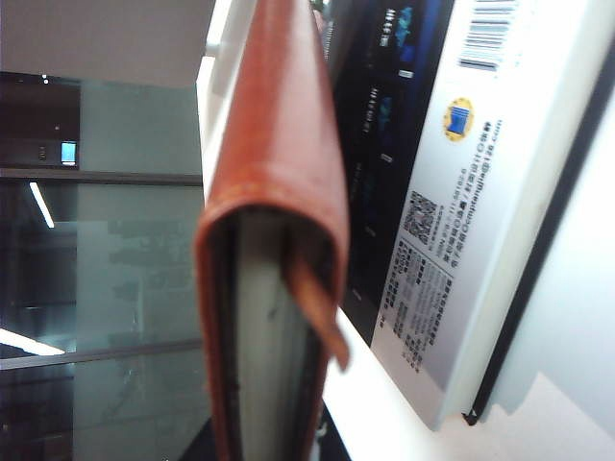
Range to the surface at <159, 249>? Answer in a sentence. It's about 120.9 inches away.
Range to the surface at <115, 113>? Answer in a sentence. It's about 126.9 inches away.
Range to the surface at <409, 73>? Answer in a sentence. It's about 7.2 inches away.
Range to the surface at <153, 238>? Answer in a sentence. It's about 121.0 inches away.
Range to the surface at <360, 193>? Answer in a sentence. It's about 8.8 inches away.
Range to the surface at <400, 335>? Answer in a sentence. It's about 7.6 inches away.
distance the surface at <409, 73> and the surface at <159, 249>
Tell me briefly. Roughly 122.1 inches in a straight line.
